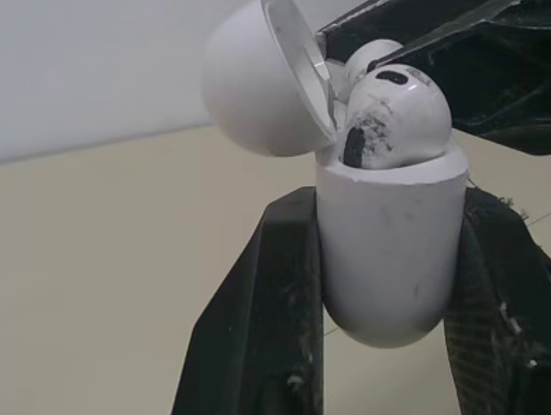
Q: Checking: how far is pixel (478, 237) from my camera right now?
A: 0.070 m
Q: Checking: how far is pixel (471, 254) from my camera right now?
A: 0.071 m
Q: Checking: how far is pixel (252, 61) from my camera right now?
A: 0.066 m
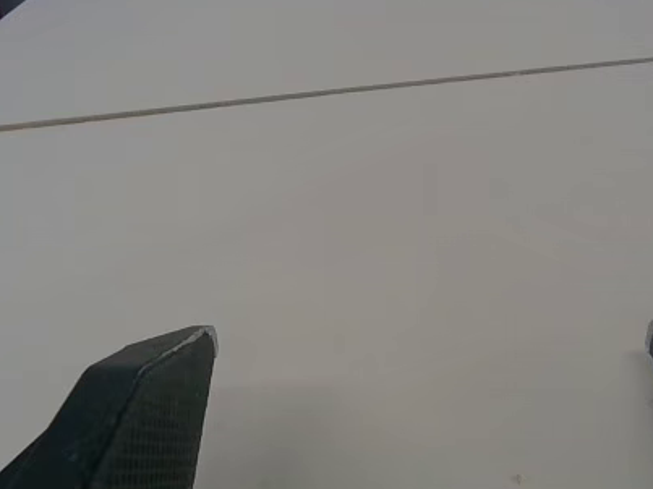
Q: Checking: how far is pixel (128, 407) from my camera right now?
A: 0.070 m
Q: Checking: how far is pixel (394, 480) from my camera right now?
A: 0.100 m
Q: Checking: how far is pixel (29, 450) from my camera right now?
A: 0.066 m
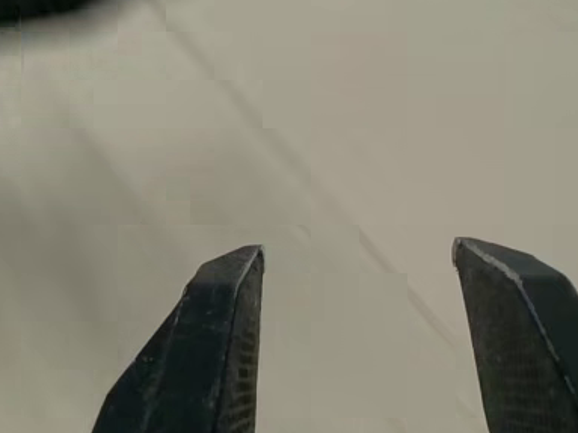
Q: Checking: how far is pixel (287, 166) from my camera right now?
A: 0.357 m
Q: Checking: how far is pixel (104, 204) from my camera right now?
A: 0.327 m
Q: Checking: how far is pixel (198, 74) from my camera right now?
A: 0.408 m
